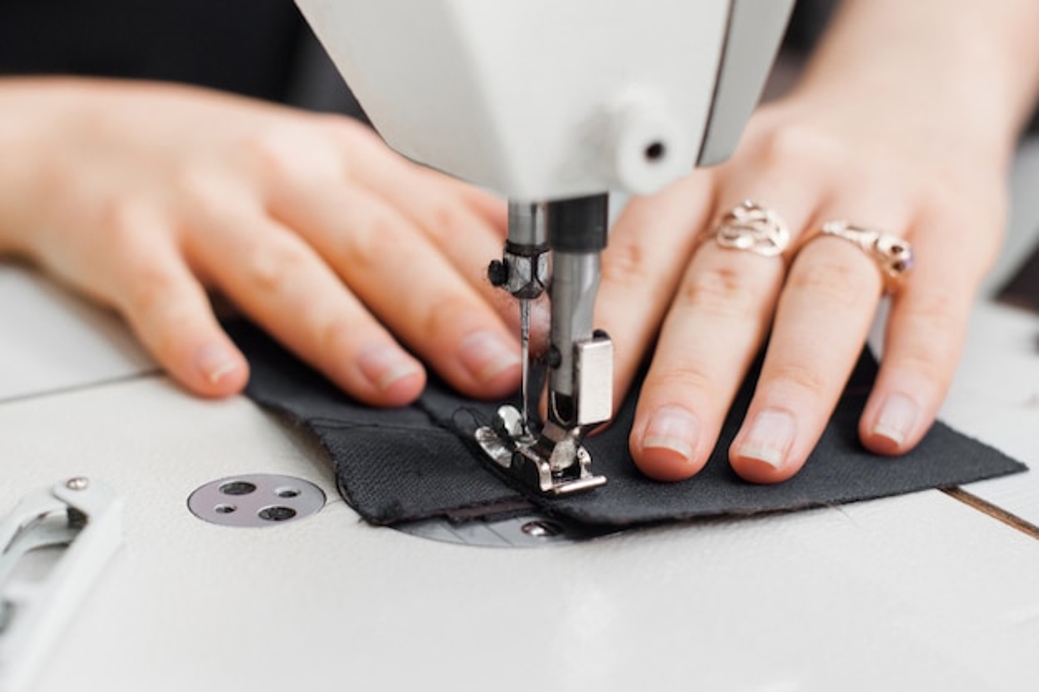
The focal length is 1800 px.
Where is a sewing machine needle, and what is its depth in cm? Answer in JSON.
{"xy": [525, 357], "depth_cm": 32.6}
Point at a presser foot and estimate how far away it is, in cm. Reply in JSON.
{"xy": [536, 457], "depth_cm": 32.8}
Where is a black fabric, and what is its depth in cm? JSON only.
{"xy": [470, 483], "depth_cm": 33.3}
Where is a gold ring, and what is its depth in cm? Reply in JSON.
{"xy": [877, 249], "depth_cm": 39.6}
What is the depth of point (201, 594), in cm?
30.2
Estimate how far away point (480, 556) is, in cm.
31.3
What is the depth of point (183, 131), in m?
0.479
